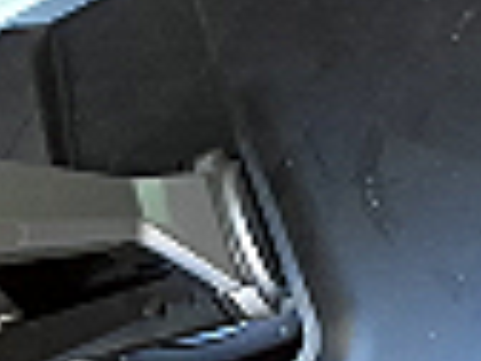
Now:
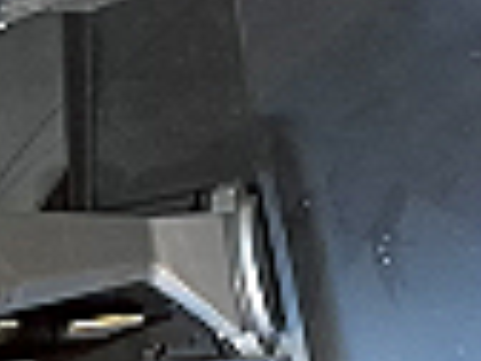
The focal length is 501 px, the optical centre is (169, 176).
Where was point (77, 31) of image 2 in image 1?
[44, 43]
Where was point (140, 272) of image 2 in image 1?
[128, 232]
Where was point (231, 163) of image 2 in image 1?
[209, 135]
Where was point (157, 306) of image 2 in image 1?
[151, 267]
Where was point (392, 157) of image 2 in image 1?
[362, 103]
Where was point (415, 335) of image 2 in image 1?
[413, 270]
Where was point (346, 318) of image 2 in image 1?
[344, 266]
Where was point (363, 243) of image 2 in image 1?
[349, 190]
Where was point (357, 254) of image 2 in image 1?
[345, 202]
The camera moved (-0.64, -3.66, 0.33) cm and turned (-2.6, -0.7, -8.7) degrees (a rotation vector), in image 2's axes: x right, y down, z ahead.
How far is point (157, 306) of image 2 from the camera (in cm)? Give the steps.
Same point in image 1: (151, 267)
Lens distortion: small
Corrected for the turn = (151, 267) rotated by (2.6, 0.7, 8.7) degrees = (145, 240)
Shift in y = 240 - 306 = -66 px
Pixels from centre = 240 - 176 = 64 px
Depth = (focal length · move down - pixels from centre · move ahead) / shift = (501 · (-3.66) - 64 · 0.33) / (-66) = (-1833.66 - 21.12) / (-66) = -1854.78 / (-66) = 28.1 cm
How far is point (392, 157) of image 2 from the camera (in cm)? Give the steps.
Same point in image 1: (362, 103)
Lens distortion: small
Corrected for the turn = (362, 103) rotated by (2.6, 0.7, 8.7) degrees = (381, 110)
Shift in y = 110 - 157 = -47 px
Pixels from centre = 110 - 176 = -66 px
Depth = (focal length · move down - pixels from centre · move ahead) / shift = (501 · (-3.66) - (-66) · 0.33) / (-47) = (-1833.66 - (-21.78)) / (-47) = -1811.88 / (-47) = 38.6 cm
